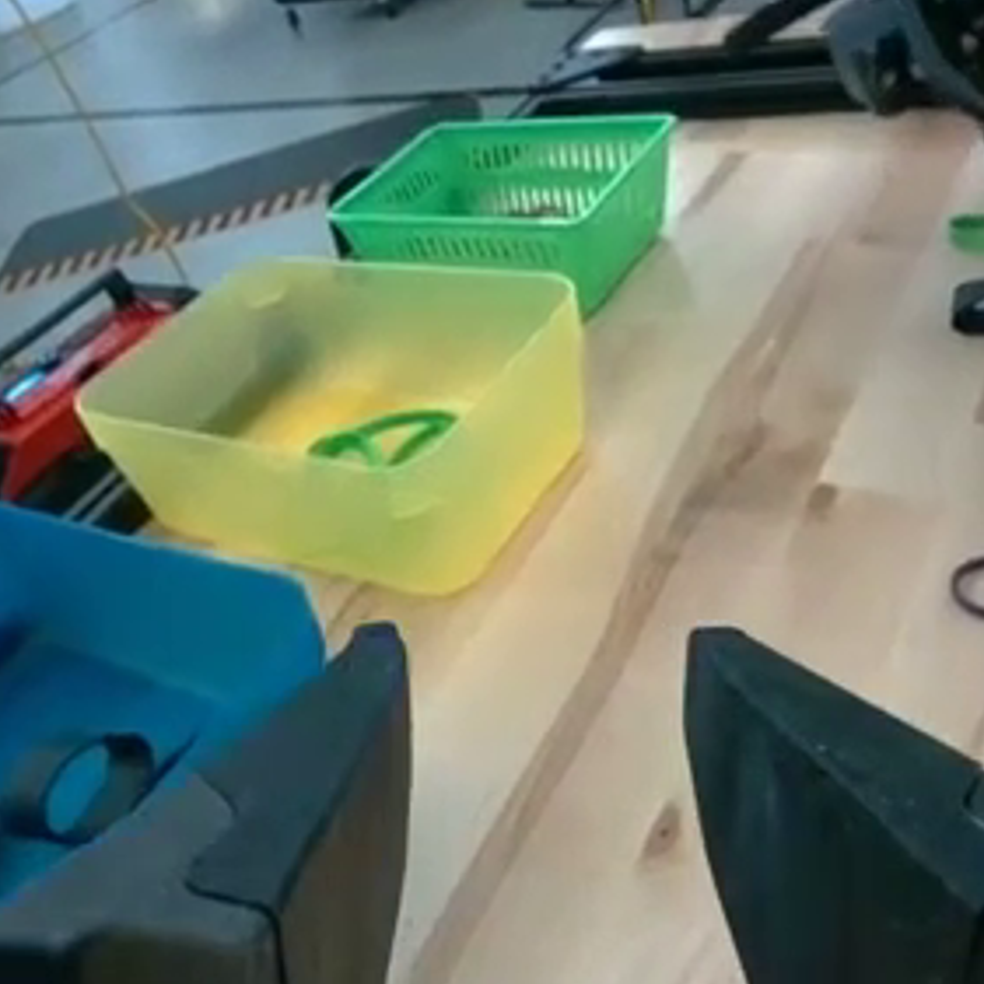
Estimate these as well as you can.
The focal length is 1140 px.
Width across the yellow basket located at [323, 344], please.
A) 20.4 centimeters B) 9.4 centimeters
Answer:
A
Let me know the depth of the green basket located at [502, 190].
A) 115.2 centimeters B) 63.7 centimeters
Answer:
B
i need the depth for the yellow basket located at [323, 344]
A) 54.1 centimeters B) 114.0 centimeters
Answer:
A
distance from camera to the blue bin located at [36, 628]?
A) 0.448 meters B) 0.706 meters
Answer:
A
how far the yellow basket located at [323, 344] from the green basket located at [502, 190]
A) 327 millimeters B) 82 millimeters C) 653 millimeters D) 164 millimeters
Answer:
D
